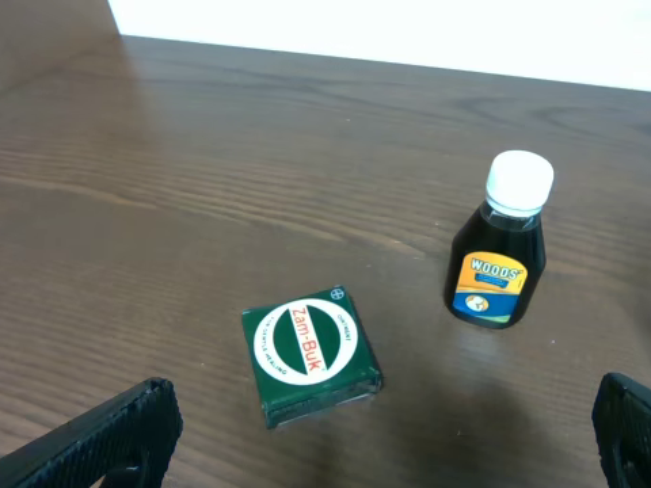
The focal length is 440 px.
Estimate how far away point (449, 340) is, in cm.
27.4
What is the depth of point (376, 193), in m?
0.382
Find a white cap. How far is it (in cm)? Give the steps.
Pixel: (522, 171)
Endpoints: (520, 151), (520, 216)
Apparent size = 216 − 151 = 65 px
Real size ≈ 3.3 cm
Distance from the camera = focal length × real size ÷ apparent size = 440 × 3.3 ÷ 65 = 22.3 cm
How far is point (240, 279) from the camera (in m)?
0.307
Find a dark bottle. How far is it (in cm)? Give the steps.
Pixel: (498, 246)
Endpoints: (460, 231), (543, 246)
Apparent size = √((543 − 460)² + (246 − 231)²) = 84 px
Real size ≈ 4.5 cm
Distance from the camera = focal length × real size ÷ apparent size = 440 × 4.5 ÷ 84 = 23.6 cm
